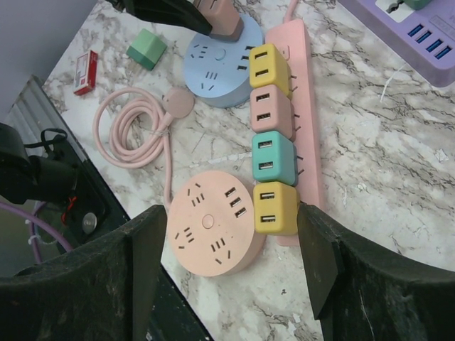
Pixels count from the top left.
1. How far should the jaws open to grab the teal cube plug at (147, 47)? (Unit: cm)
Approximately 4.2cm.
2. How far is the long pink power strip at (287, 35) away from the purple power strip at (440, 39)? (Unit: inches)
Close to 5.5in.
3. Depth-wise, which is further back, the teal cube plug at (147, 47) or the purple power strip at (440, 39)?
The teal cube plug is further away.
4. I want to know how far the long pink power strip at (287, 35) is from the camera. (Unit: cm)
31.9cm, roughly.
